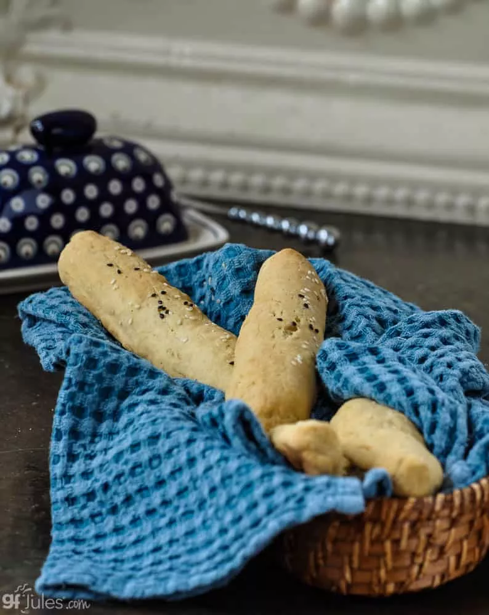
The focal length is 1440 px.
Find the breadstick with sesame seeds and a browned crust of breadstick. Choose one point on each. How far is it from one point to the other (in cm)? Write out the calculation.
Breadstick with sesame seeds: pixel (286, 361), depth ≈ 69.2 cm
Browned crust of breadstick: pixel (145, 310), depth ≈ 76.3 cm
Offset across the image ≈ 7.7 cm
Depth offset = 76.3 - 69.2 = 7.1 cm
Distance = √(offset across the image² + depth offset²) = √(7.7² + 7.1²) = 10.5 cm
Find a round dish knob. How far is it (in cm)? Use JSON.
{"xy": [63, 128], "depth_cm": 100.2}
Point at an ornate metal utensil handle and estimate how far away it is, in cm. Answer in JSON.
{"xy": [273, 223], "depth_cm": 114.7}
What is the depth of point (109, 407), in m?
0.709
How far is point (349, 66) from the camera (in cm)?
124.9
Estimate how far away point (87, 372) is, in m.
0.710
